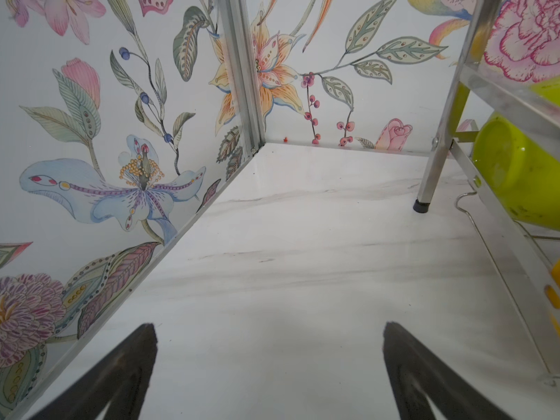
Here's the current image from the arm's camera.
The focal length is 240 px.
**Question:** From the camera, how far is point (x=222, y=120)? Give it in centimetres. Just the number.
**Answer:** 44.3

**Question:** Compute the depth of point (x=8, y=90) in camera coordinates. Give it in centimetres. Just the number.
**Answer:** 18.7

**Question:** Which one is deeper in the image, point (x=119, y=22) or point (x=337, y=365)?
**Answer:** point (x=119, y=22)

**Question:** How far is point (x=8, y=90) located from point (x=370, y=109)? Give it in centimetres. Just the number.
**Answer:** 46.3

